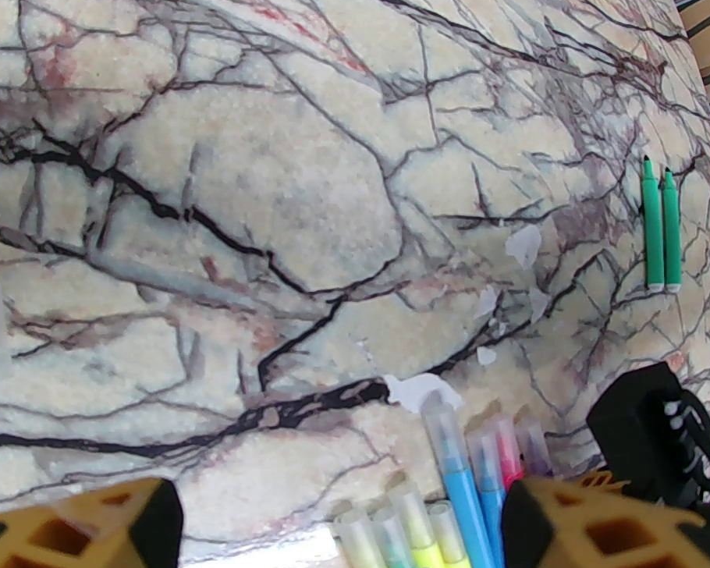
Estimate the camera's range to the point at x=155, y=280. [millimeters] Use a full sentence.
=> In camera coordinates, the point at x=155, y=280 has a depth of 194 mm.
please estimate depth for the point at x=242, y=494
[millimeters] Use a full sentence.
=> In this image, the depth of the point at x=242, y=494 is roughly 203 mm.
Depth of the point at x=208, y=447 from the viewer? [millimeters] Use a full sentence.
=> The estimated depth of the point at x=208, y=447 from the camera is 199 mm.
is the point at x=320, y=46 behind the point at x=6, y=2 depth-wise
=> Yes
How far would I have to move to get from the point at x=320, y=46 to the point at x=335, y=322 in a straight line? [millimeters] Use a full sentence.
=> From the point at x=320, y=46 to the point at x=335, y=322 it is 137 mm.
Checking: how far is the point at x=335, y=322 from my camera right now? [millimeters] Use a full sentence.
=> Looking through the camera, the point at x=335, y=322 is about 234 mm away.
